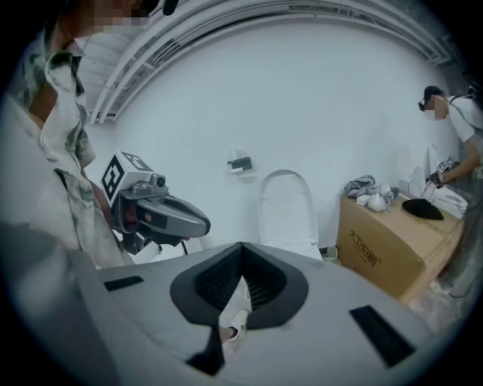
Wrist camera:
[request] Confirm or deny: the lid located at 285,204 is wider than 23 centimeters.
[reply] Yes
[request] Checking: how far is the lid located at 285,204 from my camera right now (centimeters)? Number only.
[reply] 78.5
